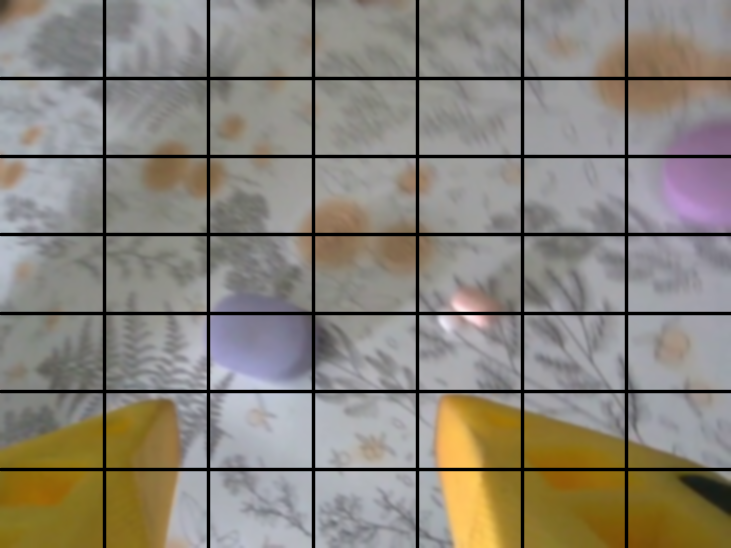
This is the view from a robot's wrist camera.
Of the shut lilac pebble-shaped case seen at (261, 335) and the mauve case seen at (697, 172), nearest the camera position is the mauve case.
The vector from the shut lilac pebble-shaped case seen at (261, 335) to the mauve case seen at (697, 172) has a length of 8 in.
